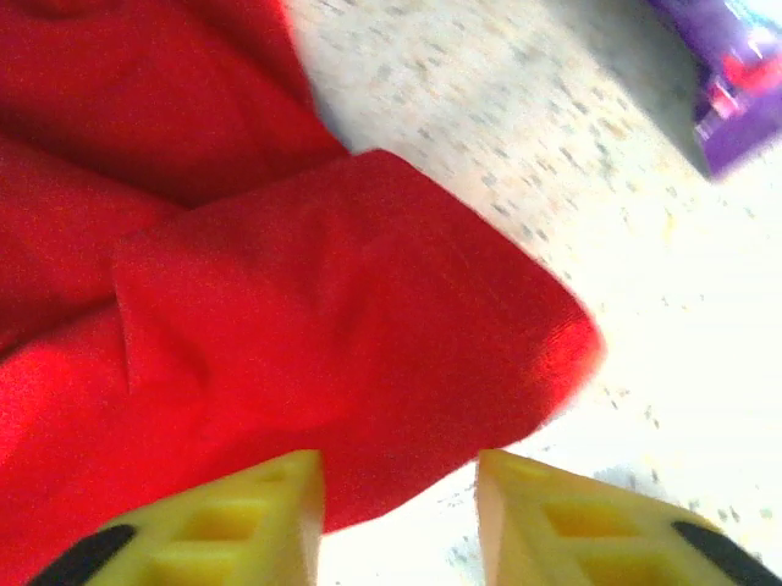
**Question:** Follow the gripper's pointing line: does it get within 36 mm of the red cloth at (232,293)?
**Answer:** No

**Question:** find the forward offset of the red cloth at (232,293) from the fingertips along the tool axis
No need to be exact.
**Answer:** 8 cm

